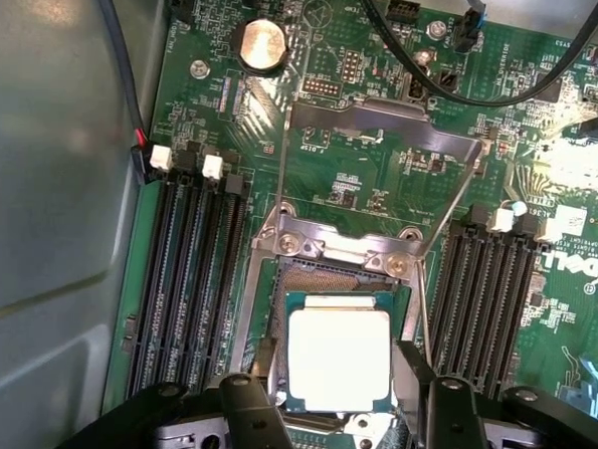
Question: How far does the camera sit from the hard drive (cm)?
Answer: not visible

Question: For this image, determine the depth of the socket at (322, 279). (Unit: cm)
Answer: around 16.6 cm

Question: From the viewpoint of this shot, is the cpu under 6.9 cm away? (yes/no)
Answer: no

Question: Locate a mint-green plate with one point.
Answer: no mint-green plate in view

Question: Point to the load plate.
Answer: (382, 125)

